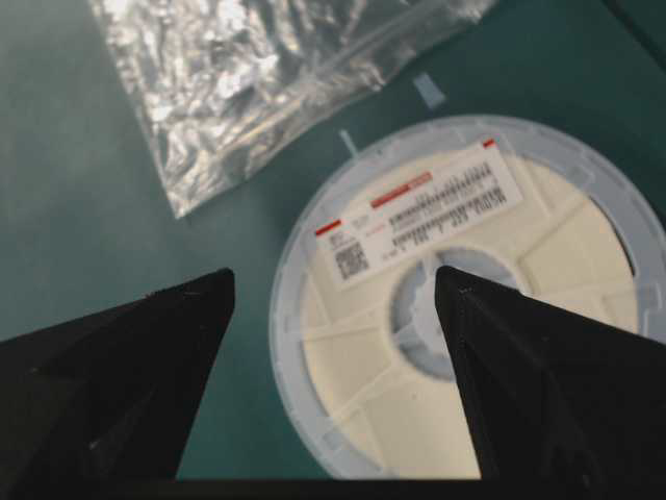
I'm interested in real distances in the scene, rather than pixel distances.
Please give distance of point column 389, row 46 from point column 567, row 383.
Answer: 11.0 inches.
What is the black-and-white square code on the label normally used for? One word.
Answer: Scanning
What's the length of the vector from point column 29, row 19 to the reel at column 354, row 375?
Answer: 12.7 inches.
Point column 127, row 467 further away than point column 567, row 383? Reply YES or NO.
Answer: YES.
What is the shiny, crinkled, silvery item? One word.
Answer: Bag
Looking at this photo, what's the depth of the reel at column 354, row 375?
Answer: 11.9 inches.
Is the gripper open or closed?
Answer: It is open
